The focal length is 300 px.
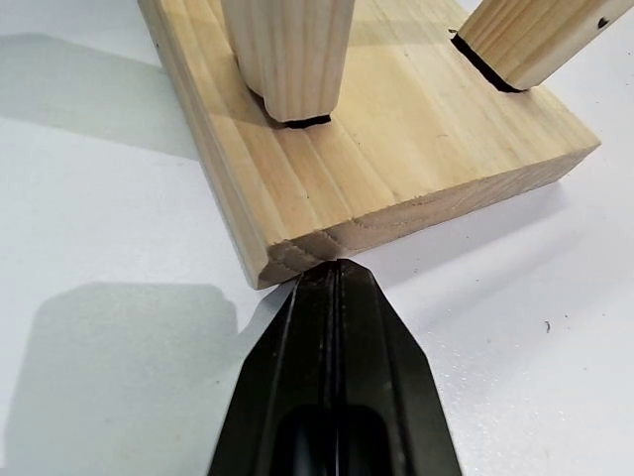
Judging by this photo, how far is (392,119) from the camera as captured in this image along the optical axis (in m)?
0.099

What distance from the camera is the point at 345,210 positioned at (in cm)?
7.7

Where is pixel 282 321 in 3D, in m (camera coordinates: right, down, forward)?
(-0.011, 0.016, 0.072)

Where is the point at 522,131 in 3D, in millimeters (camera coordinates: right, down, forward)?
(76, -48, 118)

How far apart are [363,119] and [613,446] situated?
12.8 cm

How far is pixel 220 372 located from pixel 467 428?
2.75 inches

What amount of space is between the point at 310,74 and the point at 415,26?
0.093 m

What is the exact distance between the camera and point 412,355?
6.2 cm

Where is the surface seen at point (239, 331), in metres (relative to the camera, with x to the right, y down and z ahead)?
(-0.024, 0.022, 0.083)

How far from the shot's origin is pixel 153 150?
0.102 m

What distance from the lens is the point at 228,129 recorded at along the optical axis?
0.263 ft

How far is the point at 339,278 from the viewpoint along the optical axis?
3.34 inches

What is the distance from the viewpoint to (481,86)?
0.123 metres

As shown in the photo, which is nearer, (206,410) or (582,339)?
(206,410)

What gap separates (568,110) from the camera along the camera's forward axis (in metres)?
0.139

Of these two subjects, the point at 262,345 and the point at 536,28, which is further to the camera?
the point at 536,28

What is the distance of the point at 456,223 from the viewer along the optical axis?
11.8 centimetres

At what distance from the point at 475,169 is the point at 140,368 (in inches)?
4.44

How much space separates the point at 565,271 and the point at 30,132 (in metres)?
0.197

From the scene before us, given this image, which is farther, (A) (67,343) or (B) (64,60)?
(B) (64,60)
